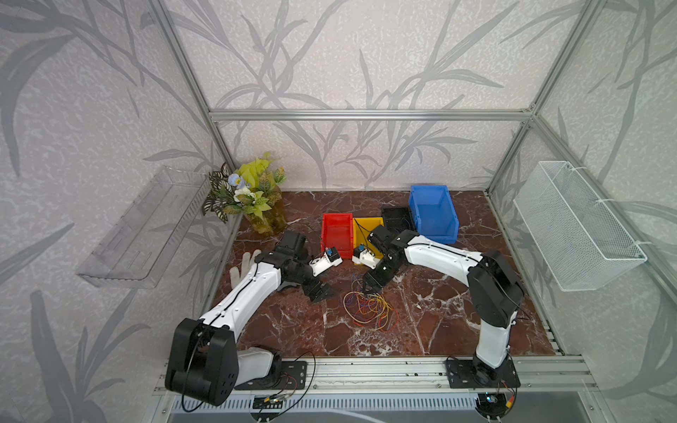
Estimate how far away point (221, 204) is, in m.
0.860
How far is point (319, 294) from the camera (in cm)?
72.7
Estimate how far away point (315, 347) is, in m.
0.802
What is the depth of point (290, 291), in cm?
92.0
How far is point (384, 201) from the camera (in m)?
1.189
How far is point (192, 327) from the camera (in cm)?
42.1
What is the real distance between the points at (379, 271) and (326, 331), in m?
0.269
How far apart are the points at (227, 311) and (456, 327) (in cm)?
70.1
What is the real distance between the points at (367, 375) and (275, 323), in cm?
33.1
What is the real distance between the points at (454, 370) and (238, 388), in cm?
61.5
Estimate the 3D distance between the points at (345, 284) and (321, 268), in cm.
22.7
